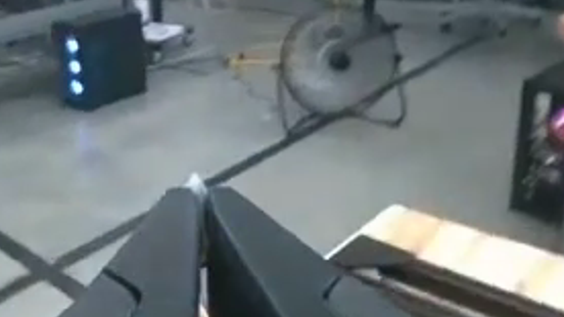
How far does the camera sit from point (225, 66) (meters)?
3.972m
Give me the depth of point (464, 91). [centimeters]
363.9cm
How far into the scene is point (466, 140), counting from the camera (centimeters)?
307.0cm
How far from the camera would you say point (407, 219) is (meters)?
0.785m
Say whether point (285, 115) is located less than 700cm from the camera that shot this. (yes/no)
Yes
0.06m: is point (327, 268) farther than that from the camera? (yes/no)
Yes
